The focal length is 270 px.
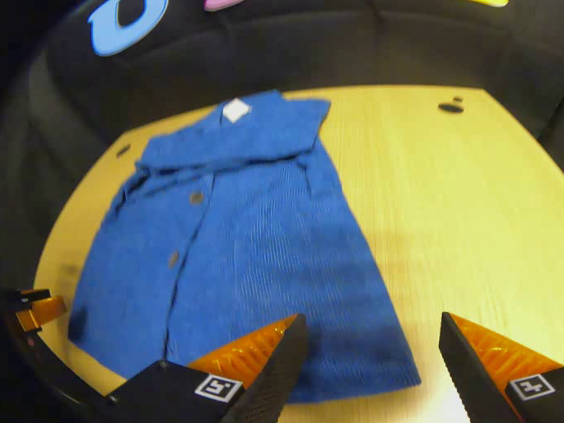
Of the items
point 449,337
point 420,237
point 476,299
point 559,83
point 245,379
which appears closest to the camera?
point 245,379

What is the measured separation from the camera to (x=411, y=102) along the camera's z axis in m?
0.48

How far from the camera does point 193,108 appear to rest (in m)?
0.71

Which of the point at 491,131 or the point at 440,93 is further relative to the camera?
the point at 440,93

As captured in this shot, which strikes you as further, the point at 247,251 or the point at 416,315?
the point at 247,251

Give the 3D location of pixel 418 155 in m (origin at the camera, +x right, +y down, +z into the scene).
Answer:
(0.202, -0.101, 0.349)

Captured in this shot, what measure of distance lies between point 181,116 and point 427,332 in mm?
845

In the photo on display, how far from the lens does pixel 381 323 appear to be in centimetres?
19.1

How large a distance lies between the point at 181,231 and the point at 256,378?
0.29 meters

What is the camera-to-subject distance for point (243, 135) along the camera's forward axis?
1.564 ft

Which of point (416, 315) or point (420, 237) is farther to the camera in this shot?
point (420, 237)

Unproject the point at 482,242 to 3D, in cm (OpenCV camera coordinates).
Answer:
(21.5, 3.8, 22.1)

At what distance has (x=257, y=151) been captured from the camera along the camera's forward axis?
0.41 m

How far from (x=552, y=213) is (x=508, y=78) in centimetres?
50.7

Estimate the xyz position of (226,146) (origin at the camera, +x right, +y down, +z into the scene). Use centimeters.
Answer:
(-10.5, -12.8, 45.2)

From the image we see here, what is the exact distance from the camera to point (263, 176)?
0.39 m

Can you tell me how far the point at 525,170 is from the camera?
26.5 centimetres

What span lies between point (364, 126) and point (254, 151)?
204mm

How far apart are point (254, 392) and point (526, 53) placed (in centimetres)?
82.9

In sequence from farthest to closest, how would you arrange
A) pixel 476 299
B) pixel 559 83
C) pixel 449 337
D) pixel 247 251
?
1. pixel 559 83
2. pixel 247 251
3. pixel 476 299
4. pixel 449 337

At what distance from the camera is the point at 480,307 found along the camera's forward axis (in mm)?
176

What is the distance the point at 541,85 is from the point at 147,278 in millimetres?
988

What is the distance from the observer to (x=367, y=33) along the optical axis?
1.444 ft
